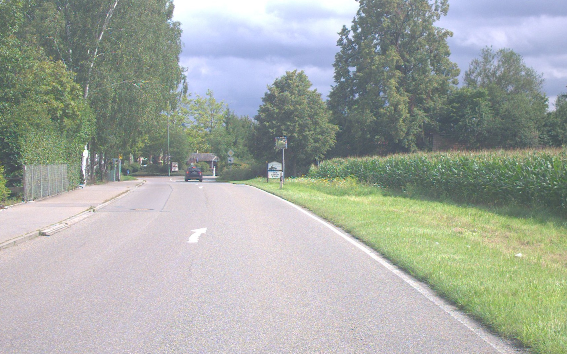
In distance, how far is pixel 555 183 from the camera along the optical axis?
32.6m

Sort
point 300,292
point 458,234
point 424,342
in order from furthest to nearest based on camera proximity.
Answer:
point 458,234
point 300,292
point 424,342

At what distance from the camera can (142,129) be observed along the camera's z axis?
78.8 m

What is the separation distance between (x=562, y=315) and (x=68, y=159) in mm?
39580

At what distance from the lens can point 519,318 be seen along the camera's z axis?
10497mm

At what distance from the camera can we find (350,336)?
10.3 meters

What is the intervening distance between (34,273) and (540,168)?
21439 mm

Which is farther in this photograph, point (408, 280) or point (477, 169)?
point (477, 169)

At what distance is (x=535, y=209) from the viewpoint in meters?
32.7

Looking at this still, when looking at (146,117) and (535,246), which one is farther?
(146,117)

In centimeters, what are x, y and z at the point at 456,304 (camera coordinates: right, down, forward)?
(193, 141, 1274)

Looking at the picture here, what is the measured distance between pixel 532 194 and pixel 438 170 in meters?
15.9

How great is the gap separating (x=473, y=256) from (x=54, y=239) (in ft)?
30.1

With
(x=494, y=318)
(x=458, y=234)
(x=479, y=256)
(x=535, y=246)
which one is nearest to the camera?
(x=494, y=318)

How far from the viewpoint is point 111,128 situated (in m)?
68.5

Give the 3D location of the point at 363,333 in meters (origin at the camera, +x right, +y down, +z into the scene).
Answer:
(0.74, 1.43, 10.55)

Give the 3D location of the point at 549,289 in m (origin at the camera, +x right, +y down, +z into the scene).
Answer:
(3.13, 1.32, 13.43)

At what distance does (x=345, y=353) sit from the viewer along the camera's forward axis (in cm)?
921

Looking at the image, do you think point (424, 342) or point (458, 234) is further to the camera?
point (458, 234)

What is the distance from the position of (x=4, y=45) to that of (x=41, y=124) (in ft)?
9.98

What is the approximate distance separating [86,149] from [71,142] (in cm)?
438

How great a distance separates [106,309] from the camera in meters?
12.2

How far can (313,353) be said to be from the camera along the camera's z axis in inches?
370
